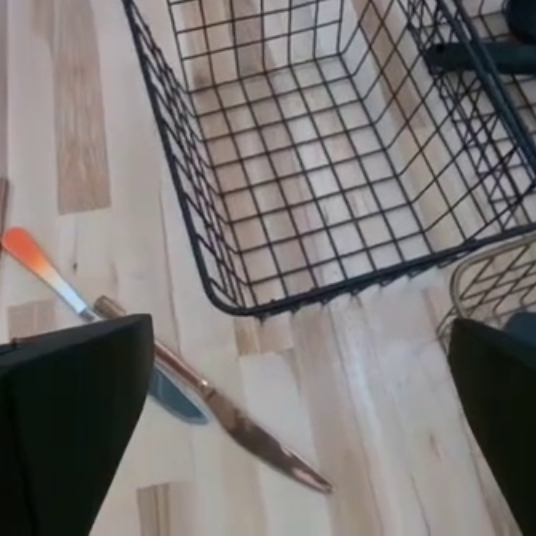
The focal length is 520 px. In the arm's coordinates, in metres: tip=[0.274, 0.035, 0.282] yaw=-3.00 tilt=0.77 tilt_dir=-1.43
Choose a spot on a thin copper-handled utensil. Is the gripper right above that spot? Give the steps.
Thin copper-handled utensil: at (252, 437)
Going straight down, the gripper lands at: (269, 436)
Gap right in the picture ≈ -0.013 m
Gap up in the picture ≈ -0.001 m
Picture right, in the arm's axes = (cos(yaw), sin(yaw)) = (cos(-3.00), sin(-3.00)) = (-0.990, -0.141)
Picture up, in the arm's axes = (-sin(yaw), cos(yaw)) = (0.141, -0.990)
Move = gap right * picture right + gap up * picture up = -0.013 * (-0.990, -0.141) + (-0.001) * (0.141, -0.990) = (0.013, 0.003) m
New position = tip + move = (0.274, 0.035) + (0.013, 0.003) = (0.287, 0.038) m
Length of the move = sqrt(0.013^2 + 0.003^2) = 0.013 m
Lined up (within 0.02 m)? 0.013 < 0.02, so yes
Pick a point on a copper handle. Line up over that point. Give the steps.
Copper handle: at (106, 306)
Going straight down, the gripper lands at: (269, 436)
Gap right in the picture ≈ -0.132 m
Gap up in the picture ≈ 0.098 m
Picture right, in the arm's axes = (cos(yaw), sin(yaw)) = (cos(-3.00), sin(-3.00)) = (-0.990, -0.141)
Picture up, in the arm's axes = (-sin(yaw), cos(yaw)) = (0.141, -0.990)
Move = gap right * picture right + gap up * picture up = -0.132 * (-0.990, -0.141) + 0.098 * (0.141, -0.990) = (0.144, -0.078) m
New position = tip + move = (0.274, 0.035) + (0.144, -0.078) = (0.418, -0.043) m
Length of the move = sqrt(0.144^2 + (-0.078)^2) = 0.164 m
Already lined up (within 0.02 m)? 0.164 >= 0.02, so no
